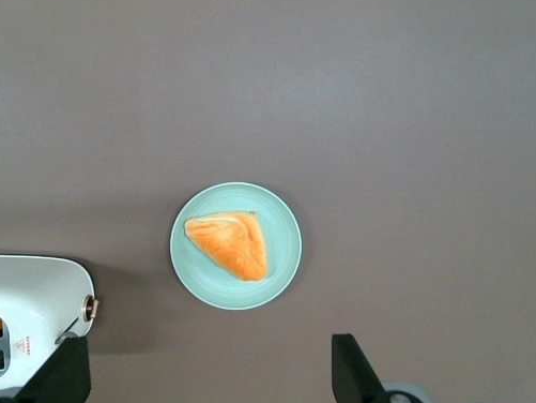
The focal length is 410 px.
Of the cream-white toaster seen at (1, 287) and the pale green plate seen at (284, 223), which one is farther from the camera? The pale green plate.
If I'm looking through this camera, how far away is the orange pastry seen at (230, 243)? 606 mm.
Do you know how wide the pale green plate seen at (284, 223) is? 202 mm.
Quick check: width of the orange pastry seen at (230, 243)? 94 mm.
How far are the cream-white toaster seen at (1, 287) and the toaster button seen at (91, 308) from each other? 139 mm.
